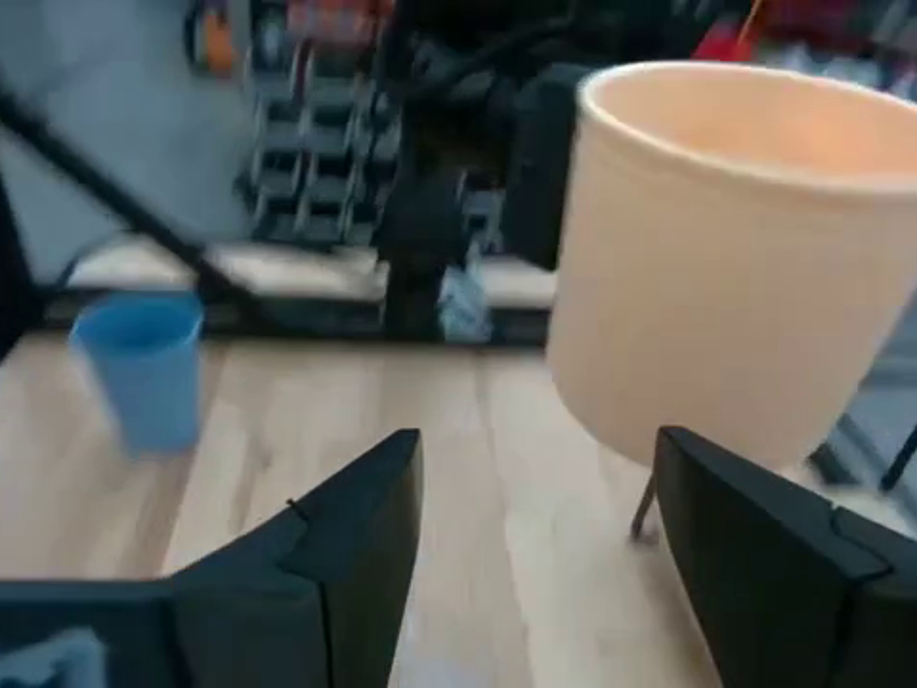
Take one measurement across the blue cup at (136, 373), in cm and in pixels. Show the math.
Actual size ≈ 11.7 cm
Opposite edges: (136, 295), (136, 451)
Size in pixels = 451 − 295 = 156 px
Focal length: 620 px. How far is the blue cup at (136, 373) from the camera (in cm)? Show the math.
Depth = focal length × actual size ÷ size in pixels = 620 × 11.7 ÷ 156 = 46.5 cm
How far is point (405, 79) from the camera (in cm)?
28.4
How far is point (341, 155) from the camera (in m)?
2.066
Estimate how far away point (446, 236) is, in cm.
55.1
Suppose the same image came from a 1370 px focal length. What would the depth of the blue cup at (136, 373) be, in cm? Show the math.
Depth = focal length × actual size ÷ size in pixels = 1370 × 11.7 ÷ 156 = 102.7 cm
